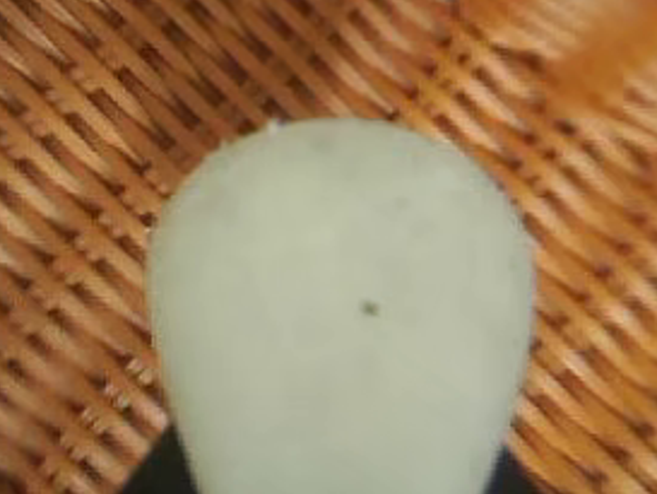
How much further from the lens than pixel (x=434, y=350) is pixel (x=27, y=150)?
From the camera, pixel (x=27, y=150) is more distant than pixel (x=434, y=350) by 7.3 centimeters.
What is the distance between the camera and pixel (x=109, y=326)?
The estimated depth of pixel (x=109, y=326) from the camera is 16.6 centimeters.
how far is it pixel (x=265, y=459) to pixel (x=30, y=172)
Between pixel (x=265, y=459) and pixel (x=30, y=172), the distance is 8.6 centimeters.
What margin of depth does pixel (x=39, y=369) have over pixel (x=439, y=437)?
Behind pixel (x=439, y=437), at a greater camera distance, sits pixel (x=39, y=369), by 7.4 centimeters.
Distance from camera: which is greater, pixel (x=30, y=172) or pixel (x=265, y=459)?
Comparing how far pixel (x=30, y=172) and pixel (x=265, y=459) are from the camera, the farther is pixel (x=30, y=172).
